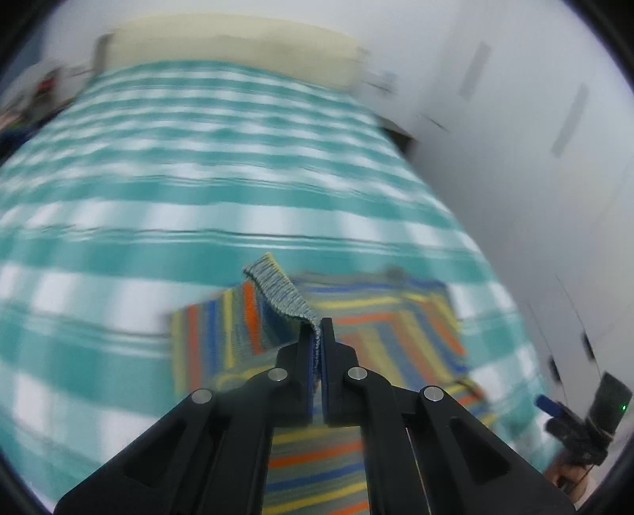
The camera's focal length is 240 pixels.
measured depth of the spot at (332,293): 13.3 inches
measured depth of the spot at (197,112): 28.5 inches
the spot at (330,154) observed depth: 27.3 inches
distance camera to the spot at (212,291): 11.2 inches
camera depth of the spot at (460,391): 11.0 inches
